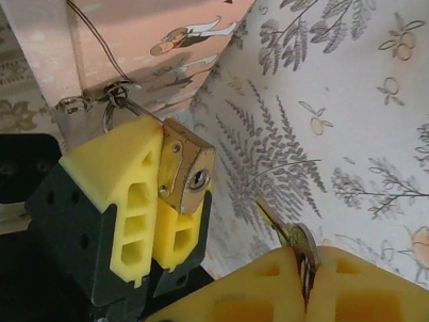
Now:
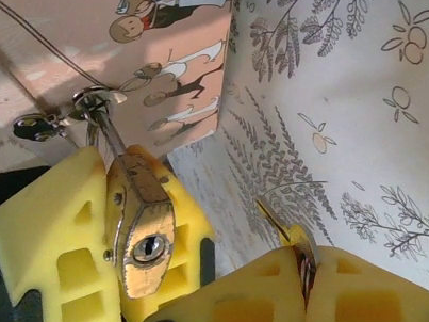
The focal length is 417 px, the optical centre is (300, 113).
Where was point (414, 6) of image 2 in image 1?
[407, 18]
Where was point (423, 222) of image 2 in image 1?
[402, 185]
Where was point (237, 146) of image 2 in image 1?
[231, 134]
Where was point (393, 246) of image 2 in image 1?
[376, 209]
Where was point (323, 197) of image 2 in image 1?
[315, 174]
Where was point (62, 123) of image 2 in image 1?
[93, 103]
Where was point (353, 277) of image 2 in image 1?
on the gripper
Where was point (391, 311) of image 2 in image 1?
on the gripper
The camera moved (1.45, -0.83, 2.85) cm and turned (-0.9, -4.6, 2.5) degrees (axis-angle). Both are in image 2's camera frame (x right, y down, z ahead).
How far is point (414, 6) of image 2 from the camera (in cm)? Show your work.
Match in image 1: (407, 18)
Lens distortion: small
Without the rotation = (407, 18) rotated by (0.9, 4.6, -2.5) degrees = (439, 3)
Shift in x = 439 − 414 = 25 px
Pixels from centre = 439 − 300 = 139 px
Depth = (focal length × move right − pixels from centre × move ahead) / shift = (417 × 1.45 − 139 × 2.85) / 25 = (604.65 − 396.15) / 25 = 208.5 / 25 = 8.3 cm
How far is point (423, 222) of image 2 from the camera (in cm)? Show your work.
Match in image 1: (402, 185)
Lens distortion: small
Without the rotation = (402, 185) rotated by (0.9, 4.6, -2.5) degrees = (441, 175)
Shift in y = 175 − 222 = -47 px
Pixels from centre = 175 − 113 = 62 px
Depth = (focal length × move down − pixels from centre × move ahead) / shift = (417 × (-0.83) − 62 × 2.85) / (-47) = (-346.11 − 176.7) / (-47) = -522.81 / (-47) = 11.1 cm
